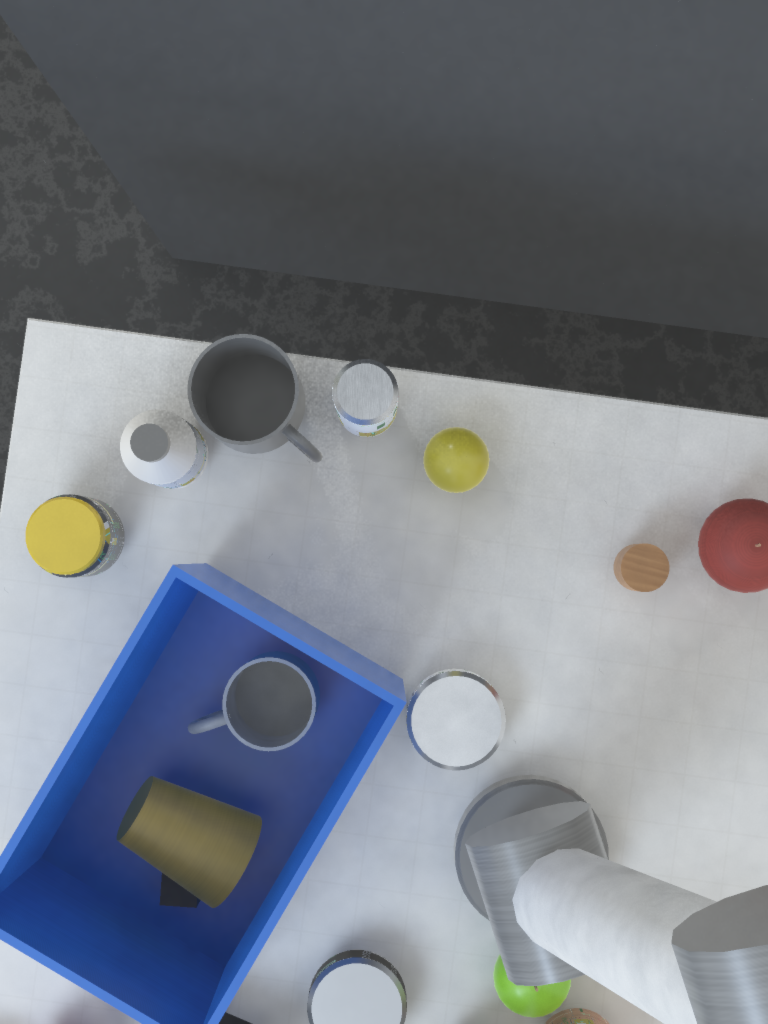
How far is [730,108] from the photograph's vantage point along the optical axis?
1.20 metres

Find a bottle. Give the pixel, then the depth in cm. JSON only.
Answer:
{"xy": [163, 449], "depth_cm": 123.1}

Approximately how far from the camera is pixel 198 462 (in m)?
1.32

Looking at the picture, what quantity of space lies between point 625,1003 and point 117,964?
45.0cm

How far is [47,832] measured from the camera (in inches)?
51.13

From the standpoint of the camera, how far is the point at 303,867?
1148 millimetres

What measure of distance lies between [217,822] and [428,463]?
1.137ft

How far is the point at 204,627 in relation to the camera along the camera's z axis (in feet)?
4.49

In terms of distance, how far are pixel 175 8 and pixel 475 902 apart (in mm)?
760

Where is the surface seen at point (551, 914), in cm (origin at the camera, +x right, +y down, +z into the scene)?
(11.4, 27.4, 106.5)

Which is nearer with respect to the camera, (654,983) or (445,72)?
(654,983)

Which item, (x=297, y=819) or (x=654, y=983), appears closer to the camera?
(x=654, y=983)

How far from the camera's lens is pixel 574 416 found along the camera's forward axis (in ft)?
4.52

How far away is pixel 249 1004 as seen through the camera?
136.3cm

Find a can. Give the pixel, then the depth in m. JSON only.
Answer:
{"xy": [365, 397], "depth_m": 1.244}

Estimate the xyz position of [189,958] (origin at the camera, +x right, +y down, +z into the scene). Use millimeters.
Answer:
(-165, 379, 1327)

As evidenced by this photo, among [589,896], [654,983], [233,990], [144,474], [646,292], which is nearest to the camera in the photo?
[654,983]

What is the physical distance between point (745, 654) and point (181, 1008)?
0.56 meters

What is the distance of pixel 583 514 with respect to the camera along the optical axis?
1375 mm
